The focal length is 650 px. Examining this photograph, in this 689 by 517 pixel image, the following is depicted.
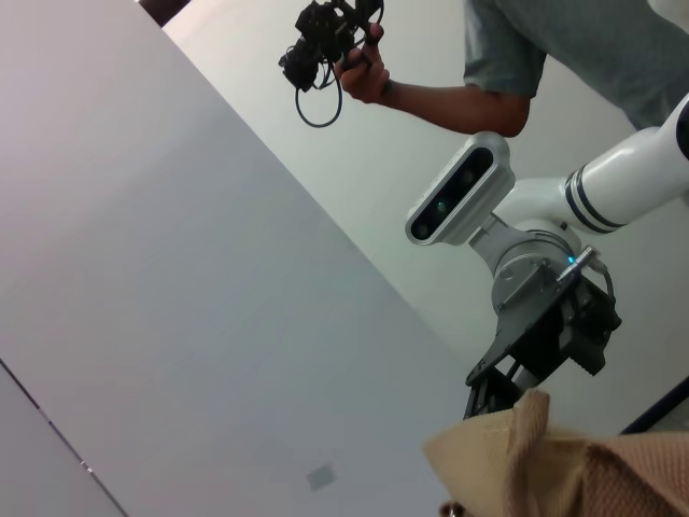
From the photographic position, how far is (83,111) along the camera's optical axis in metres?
0.806

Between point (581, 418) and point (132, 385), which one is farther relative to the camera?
point (581, 418)

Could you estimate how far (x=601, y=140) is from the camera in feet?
6.248

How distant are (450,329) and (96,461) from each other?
4.098 ft

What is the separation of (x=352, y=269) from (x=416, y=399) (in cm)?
16.2

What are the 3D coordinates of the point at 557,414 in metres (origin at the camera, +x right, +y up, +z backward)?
(0.605, -0.419, -1.822)

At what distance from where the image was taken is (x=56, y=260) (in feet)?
2.579

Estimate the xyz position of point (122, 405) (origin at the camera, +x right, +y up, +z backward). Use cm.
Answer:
(-24.7, -16.5, -75.9)

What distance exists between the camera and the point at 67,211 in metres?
0.792

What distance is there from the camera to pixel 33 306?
782 millimetres

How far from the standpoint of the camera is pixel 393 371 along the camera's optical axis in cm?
73.6

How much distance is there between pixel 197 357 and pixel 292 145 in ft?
4.288

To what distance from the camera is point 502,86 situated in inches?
37.87

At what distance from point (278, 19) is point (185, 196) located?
55.91 inches

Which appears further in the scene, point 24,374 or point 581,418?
point 581,418

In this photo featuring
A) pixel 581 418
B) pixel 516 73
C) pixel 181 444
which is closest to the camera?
pixel 181 444

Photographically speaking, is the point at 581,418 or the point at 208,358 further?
the point at 581,418

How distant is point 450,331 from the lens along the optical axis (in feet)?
6.071

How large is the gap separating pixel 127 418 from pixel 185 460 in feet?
0.273

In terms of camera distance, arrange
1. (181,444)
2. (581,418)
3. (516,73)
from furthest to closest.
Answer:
(581,418)
(516,73)
(181,444)

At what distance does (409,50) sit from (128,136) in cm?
138.4

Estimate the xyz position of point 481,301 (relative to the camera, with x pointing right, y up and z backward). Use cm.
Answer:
(40.8, -11.0, -186.1)

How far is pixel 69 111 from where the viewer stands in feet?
2.648
